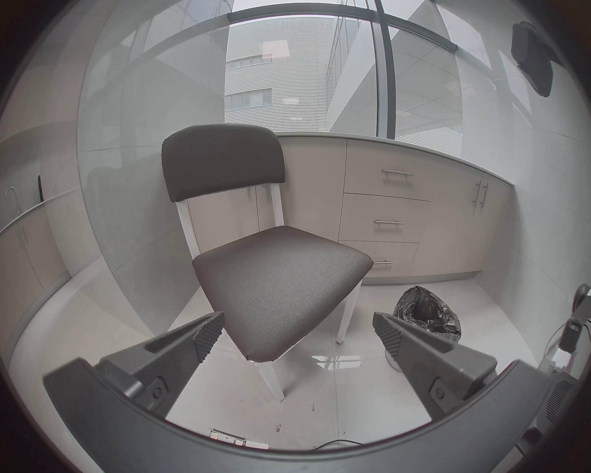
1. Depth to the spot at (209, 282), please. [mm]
311 millimeters
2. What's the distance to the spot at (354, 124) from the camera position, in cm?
96.4 centimeters
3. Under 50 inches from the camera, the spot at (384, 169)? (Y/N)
Y
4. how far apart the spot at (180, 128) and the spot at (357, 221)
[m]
0.992 meters
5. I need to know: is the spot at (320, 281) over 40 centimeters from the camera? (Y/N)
N
